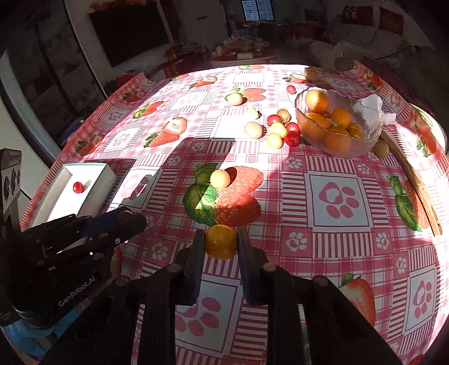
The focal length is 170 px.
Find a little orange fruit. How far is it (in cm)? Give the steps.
Pixel: (221, 241)
Opposite edges: (220, 259), (221, 224)
Span in the image = √((221 - 220)² + (259 - 224)²) = 35 px
True span ≈ 2.4 cm
Distance from the camera = focal length × true span / span in the image = 170 × 2.4 / 35 = 11.7 cm
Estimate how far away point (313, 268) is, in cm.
11.8
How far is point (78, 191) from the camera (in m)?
0.231
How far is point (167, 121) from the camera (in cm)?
30.2
